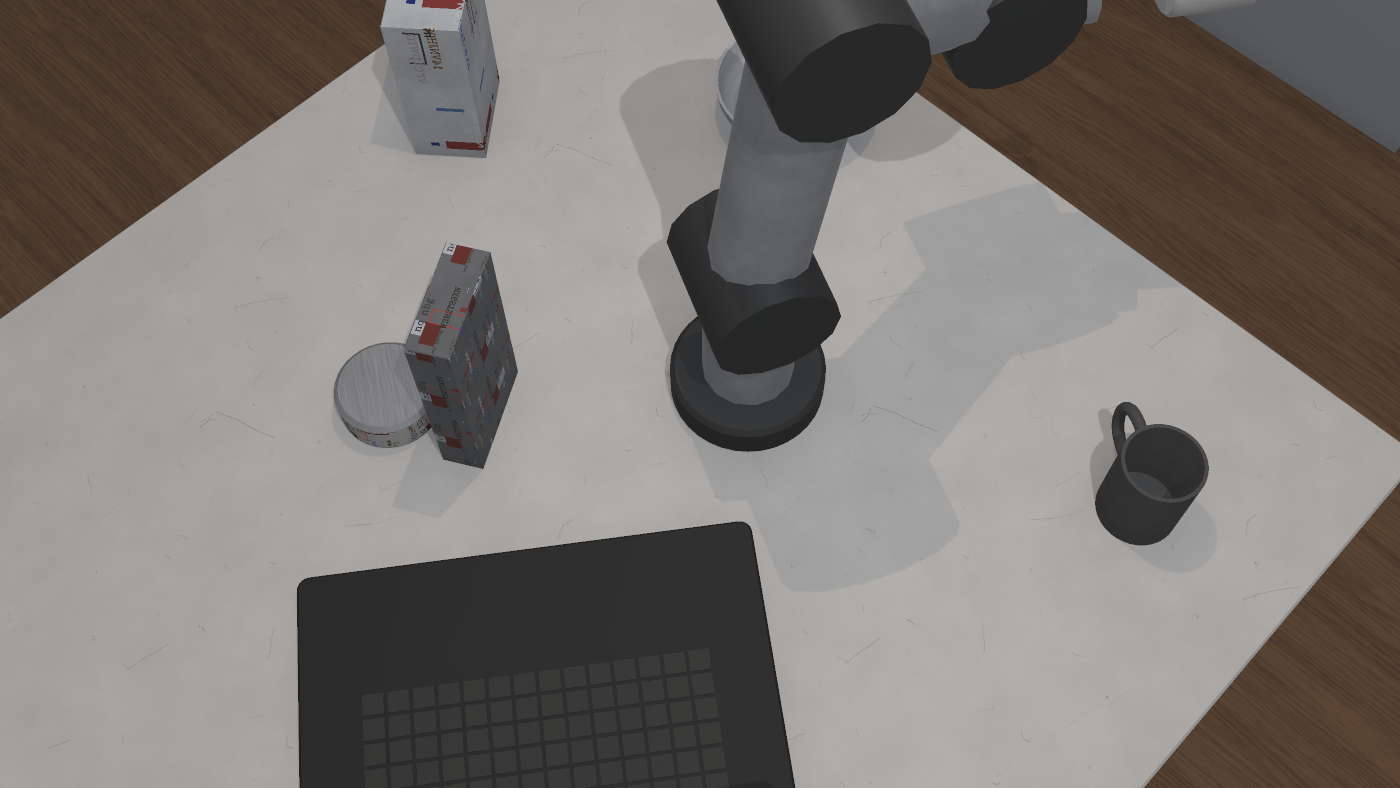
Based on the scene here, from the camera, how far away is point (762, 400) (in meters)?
1.201

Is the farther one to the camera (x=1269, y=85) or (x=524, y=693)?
(x=1269, y=85)

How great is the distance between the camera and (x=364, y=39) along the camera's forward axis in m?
2.627

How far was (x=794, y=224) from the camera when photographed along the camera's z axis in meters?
0.988

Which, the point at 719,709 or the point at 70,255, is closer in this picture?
the point at 719,709

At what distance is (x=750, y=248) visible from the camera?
1014mm

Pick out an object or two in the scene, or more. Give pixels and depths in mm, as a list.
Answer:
- box (443,73): 1261 mm
- laptop (545,669): 1125 mm

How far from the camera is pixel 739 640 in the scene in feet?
3.723

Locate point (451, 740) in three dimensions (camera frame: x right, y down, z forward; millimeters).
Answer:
(-184, 257, 1098)

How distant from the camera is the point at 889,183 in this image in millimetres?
1349

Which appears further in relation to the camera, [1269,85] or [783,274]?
[1269,85]

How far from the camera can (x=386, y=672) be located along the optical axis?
3.687ft

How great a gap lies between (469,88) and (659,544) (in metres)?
0.429

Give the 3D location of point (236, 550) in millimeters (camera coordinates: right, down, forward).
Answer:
(-370, 125, 1184)

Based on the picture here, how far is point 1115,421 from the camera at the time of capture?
119.1 centimetres

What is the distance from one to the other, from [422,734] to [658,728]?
0.175 m

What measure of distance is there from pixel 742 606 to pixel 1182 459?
0.362 m

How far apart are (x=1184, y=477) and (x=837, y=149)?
43.3cm
